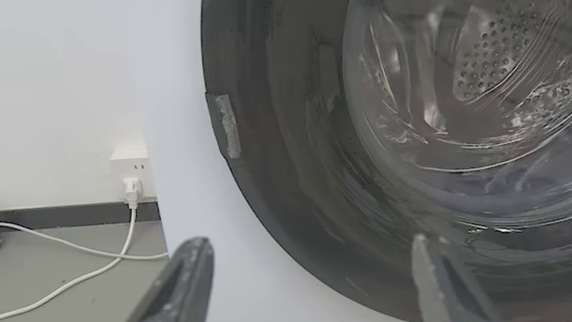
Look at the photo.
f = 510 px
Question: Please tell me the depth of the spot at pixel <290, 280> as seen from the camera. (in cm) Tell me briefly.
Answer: About 47.6 centimeters.

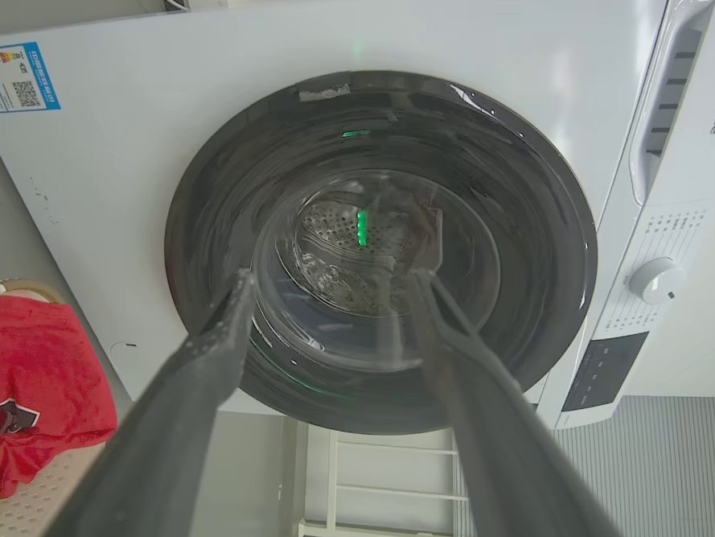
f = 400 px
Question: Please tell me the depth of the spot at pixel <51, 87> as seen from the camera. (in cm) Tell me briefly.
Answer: About 40.3 centimeters.

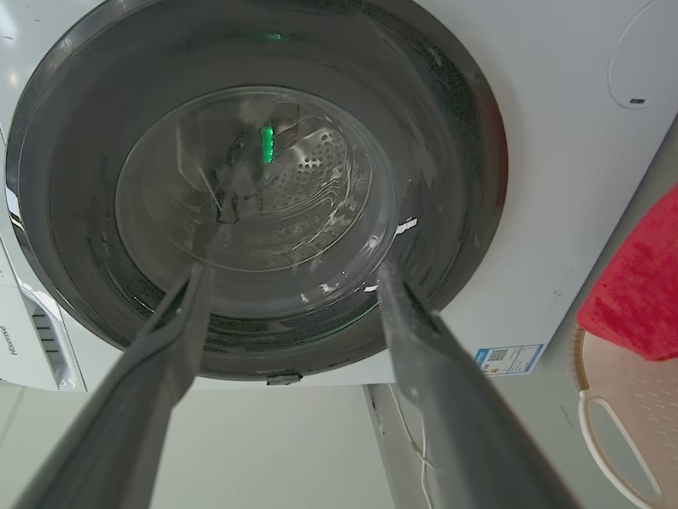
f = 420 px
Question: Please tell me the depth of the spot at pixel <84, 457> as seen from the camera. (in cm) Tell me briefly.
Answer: About 5.9 centimeters.

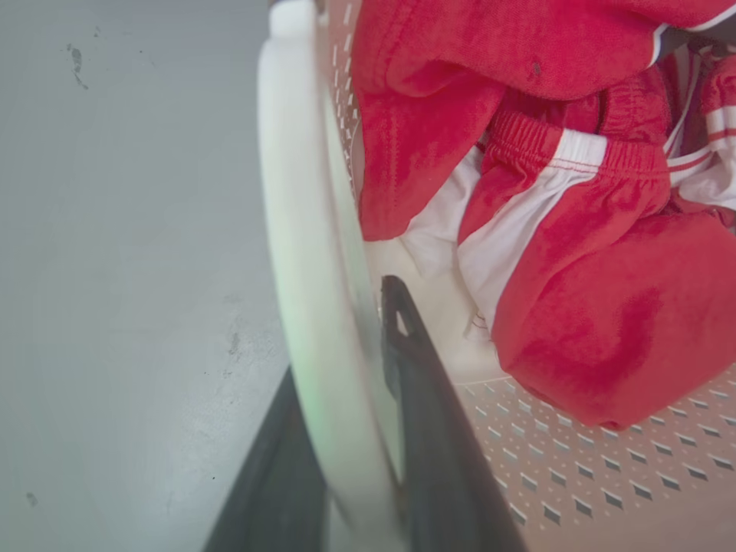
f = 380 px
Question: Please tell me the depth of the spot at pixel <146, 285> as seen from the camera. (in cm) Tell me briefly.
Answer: About 34.5 centimeters.

